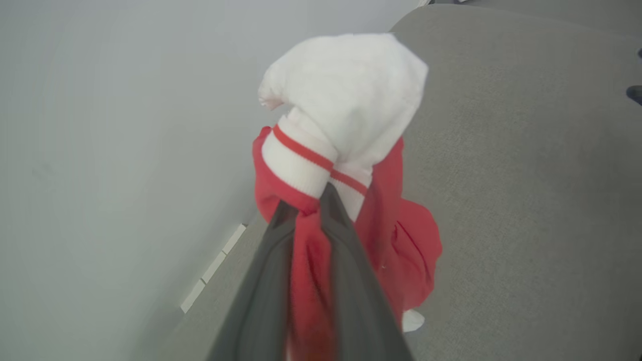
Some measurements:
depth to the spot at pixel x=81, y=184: 34.6 cm
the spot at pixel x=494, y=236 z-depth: 32.2 cm
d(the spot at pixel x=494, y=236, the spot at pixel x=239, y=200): 53.6 cm
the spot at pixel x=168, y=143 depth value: 42.2 cm
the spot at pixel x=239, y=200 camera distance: 62.8 cm
